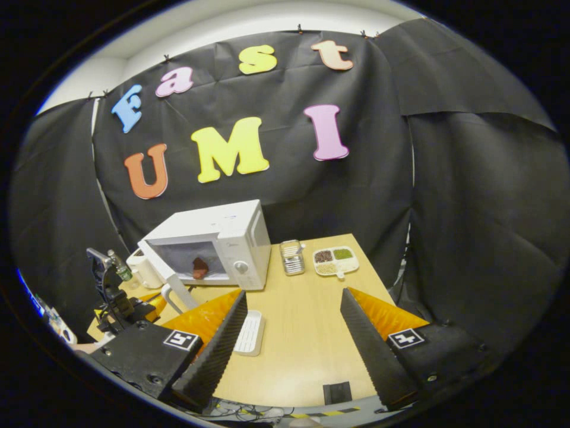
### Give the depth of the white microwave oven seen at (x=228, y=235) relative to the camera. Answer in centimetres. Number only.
49.5

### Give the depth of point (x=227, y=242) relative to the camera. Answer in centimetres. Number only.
49.7

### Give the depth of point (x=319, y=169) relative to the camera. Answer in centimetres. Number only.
82.9

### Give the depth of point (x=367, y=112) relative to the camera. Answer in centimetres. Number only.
72.1

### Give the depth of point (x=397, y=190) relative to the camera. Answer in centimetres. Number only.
83.7

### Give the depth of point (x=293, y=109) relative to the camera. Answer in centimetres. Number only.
75.0

